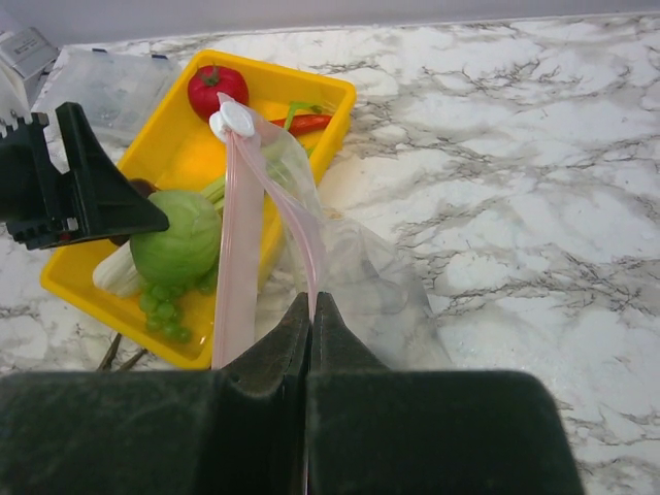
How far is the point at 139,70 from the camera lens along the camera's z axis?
2.025ft

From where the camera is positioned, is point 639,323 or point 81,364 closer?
point 639,323

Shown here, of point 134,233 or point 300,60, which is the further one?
point 300,60

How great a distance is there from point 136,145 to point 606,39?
62.0 centimetres

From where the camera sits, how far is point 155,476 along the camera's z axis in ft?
0.10

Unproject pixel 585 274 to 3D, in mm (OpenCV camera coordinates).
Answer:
(260, 26, 413)

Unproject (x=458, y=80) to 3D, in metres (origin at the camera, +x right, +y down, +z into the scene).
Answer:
(0.167, -0.224, 0.535)

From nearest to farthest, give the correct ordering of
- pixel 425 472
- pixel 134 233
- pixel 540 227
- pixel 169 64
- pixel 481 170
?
pixel 425 472, pixel 134 233, pixel 540 227, pixel 481 170, pixel 169 64

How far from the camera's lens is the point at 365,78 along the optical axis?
0.57 m

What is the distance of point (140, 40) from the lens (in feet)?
2.27

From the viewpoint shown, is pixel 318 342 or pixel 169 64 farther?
pixel 169 64

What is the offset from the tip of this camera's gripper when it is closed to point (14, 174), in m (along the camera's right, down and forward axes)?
(-0.216, -0.072, 0.131)

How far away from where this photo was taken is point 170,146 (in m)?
0.56

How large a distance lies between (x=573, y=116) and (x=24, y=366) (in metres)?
0.74

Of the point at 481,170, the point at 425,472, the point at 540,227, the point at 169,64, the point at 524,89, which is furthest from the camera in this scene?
the point at 169,64

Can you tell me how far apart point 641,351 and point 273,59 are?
0.59 meters

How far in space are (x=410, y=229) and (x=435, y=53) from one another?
27.2 centimetres

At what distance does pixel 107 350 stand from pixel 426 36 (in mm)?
593

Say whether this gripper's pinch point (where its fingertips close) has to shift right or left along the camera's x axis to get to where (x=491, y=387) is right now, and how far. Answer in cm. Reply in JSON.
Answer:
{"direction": "right", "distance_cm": 1.9}

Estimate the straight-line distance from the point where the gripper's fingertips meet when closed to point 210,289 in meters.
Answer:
0.35

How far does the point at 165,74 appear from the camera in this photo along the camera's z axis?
602mm

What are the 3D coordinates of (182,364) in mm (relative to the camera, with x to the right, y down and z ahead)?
(-147, 112, 392)

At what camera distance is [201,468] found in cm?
3.4

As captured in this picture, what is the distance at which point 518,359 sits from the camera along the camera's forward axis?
1.298 ft

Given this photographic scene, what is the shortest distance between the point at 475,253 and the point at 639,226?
6.71 inches

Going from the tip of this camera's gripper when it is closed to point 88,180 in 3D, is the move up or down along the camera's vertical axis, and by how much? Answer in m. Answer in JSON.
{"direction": "up", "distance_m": 0.071}

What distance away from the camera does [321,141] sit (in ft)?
1.52
